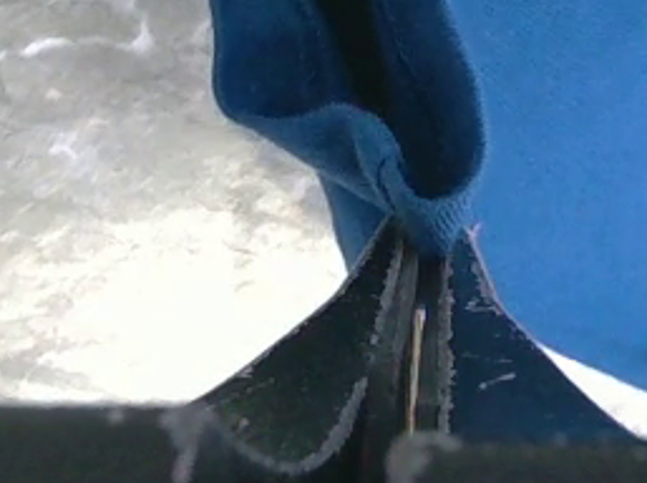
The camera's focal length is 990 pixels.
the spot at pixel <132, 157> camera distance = 8.9 inches
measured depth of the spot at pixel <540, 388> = 3.3 inches
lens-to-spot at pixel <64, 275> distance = 9.6 inches
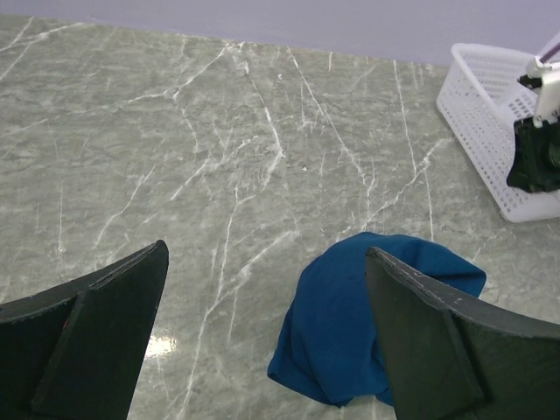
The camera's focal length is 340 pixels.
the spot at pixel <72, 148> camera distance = 16.9 inches
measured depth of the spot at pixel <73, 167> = 16.4 inches
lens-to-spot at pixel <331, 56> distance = 26.4 inches
